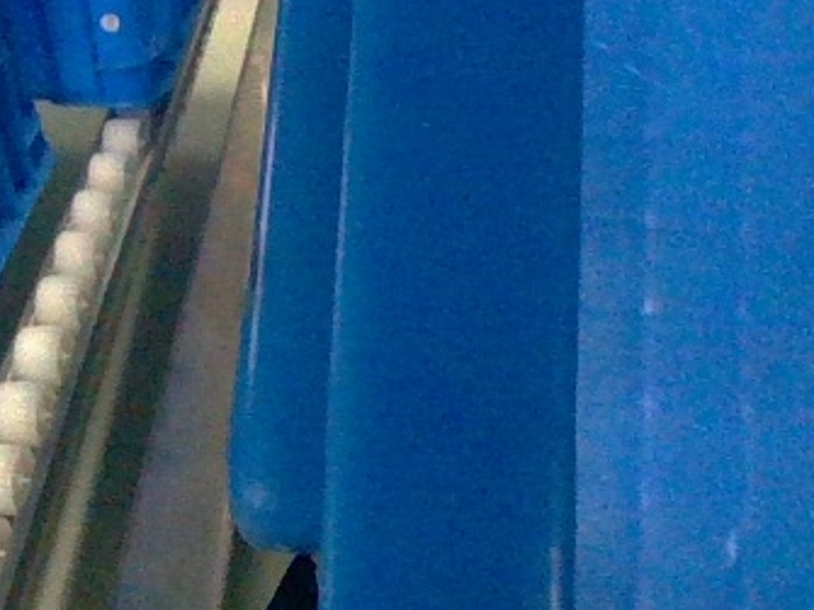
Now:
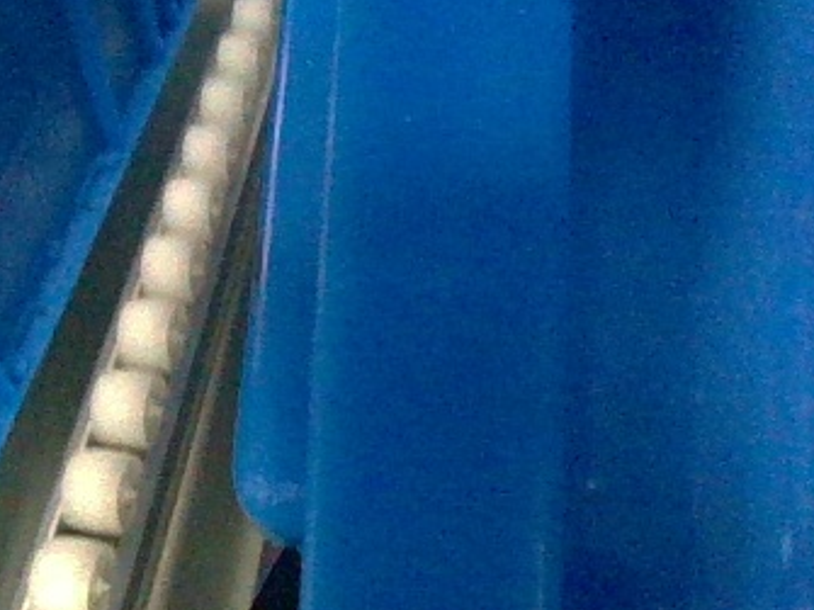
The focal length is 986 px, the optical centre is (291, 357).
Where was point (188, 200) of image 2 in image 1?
[38, 348]
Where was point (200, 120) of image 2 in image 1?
[53, 271]
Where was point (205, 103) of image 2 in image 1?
[58, 255]
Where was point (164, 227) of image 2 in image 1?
[13, 374]
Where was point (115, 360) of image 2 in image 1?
out of view
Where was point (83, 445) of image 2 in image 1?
out of view
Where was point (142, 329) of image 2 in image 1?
out of view
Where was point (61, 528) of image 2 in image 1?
out of view
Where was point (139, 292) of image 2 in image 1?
out of view
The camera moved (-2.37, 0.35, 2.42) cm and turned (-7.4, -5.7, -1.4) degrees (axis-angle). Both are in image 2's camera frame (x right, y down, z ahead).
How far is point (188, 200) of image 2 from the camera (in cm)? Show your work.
In image 1: (38, 348)
Lens distortion: small
Corrected for the turn = (38, 348) rotated by (7.4, 5.7, 1.4) degrees = (140, 216)
Disparity in x = 140 - 188 = -48 px
Pixels from centre = 140 - 291 = -151 px
Depth = (focal length * move right - pixels from centre * move ahead) / disparity = (986 * (-2.37) - (-151) * 2.42) / (-48) = (-2336.82 - (-365.42)) / (-48) = -1971.4 / (-48) = 41.1 cm
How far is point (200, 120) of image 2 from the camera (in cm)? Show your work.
In image 1: (53, 271)
Lens distortion: small
Corrected for the turn = (53, 271) rotated by (7.4, 5.7, 1.4) degrees = (155, 139)
Disparity in x = 155 - 200 = -45 px
Pixels from centre = 155 - 291 = -136 px
Depth = (focal length * move right - pixels from centre * move ahead) / disparity = (986 * (-2.37) - (-136) * 2.42) / (-45) = (-2336.82 - (-329.12)) / (-45) = -2007.7 / (-45) = 44.6 cm
